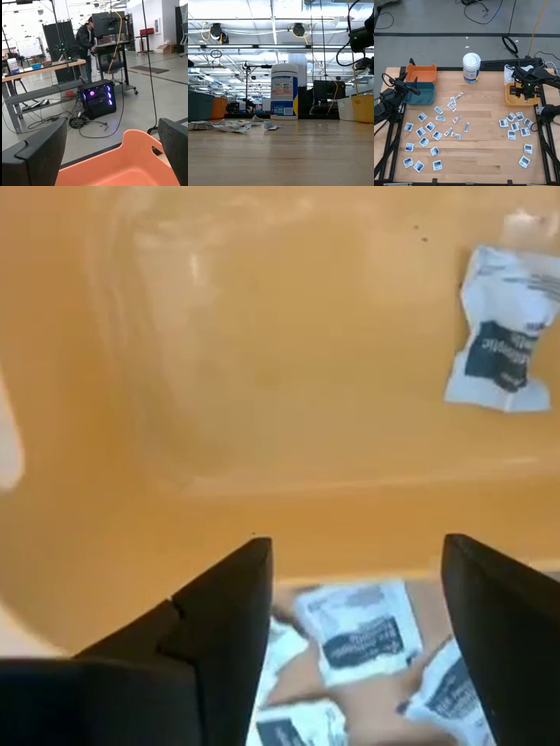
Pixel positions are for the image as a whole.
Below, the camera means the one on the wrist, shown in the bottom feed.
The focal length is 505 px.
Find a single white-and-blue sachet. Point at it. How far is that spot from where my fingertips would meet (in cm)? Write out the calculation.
Where the fingertips would meet: pixel (357, 554), depth ≈ 10.9 cm
Single white-and-blue sachet: pixel (509, 325), depth ≈ 16.6 cm
Forward = object depth - fingertip depth = 16.6 - 10.9 = 5.7 cm
Right of the fingertips ≈ 5.6 cm
Down from the fingertips ≈ -6.6 cm
Straight-line distance = √(forward² + right² + down²) = √(5.7² + 5.6² + (-6.6)²) = 10.4 cm
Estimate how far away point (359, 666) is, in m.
0.230
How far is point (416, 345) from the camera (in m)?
0.173
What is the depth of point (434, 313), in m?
0.169
